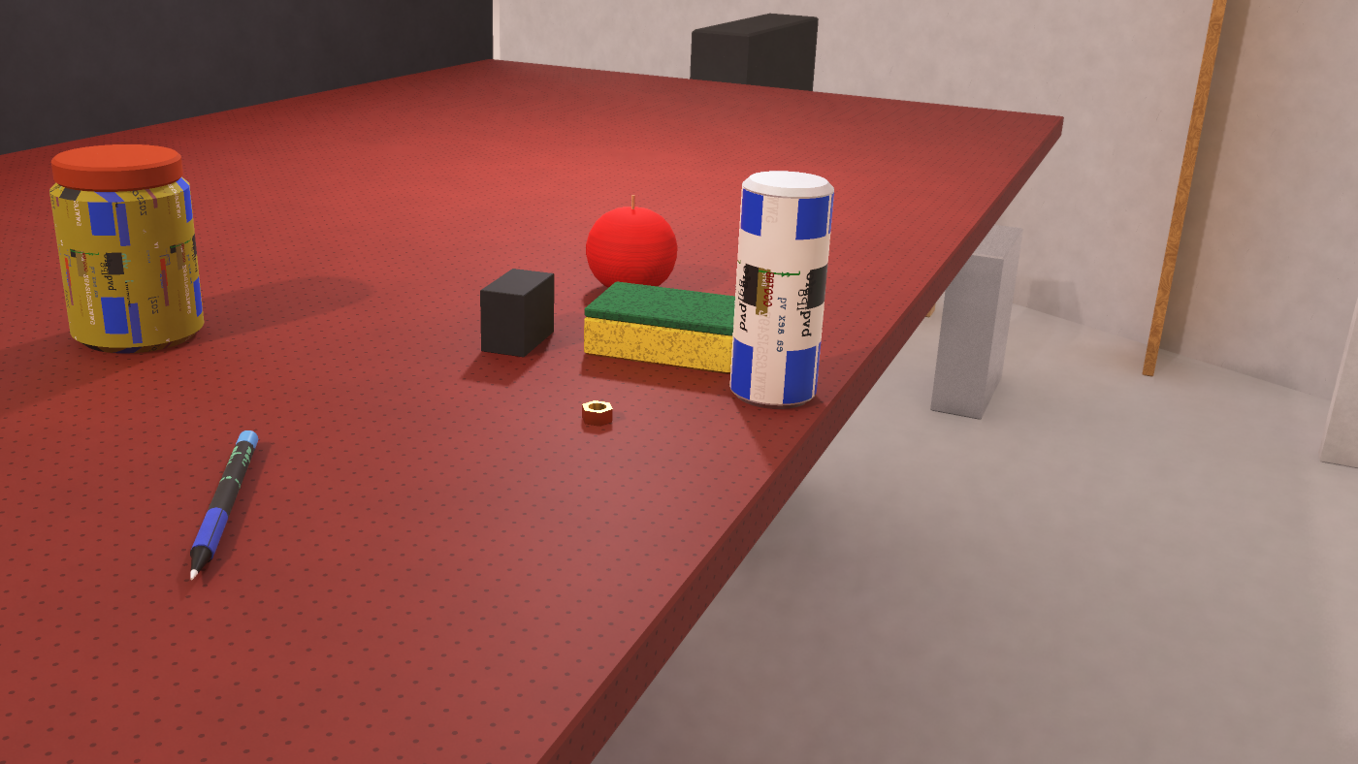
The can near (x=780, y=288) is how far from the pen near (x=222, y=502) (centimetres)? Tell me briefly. 32.0 cm
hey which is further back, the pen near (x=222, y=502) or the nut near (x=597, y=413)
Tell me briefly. the nut
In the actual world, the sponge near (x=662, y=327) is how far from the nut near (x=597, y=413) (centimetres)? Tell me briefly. Just about 10.9 cm.
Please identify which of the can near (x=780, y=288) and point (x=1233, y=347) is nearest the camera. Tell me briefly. The can near (x=780, y=288), I think.
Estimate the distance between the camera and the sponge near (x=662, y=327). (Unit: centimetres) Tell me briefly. Depth: 79.5 cm.
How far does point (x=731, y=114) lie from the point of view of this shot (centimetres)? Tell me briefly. Close to 172.1 cm.
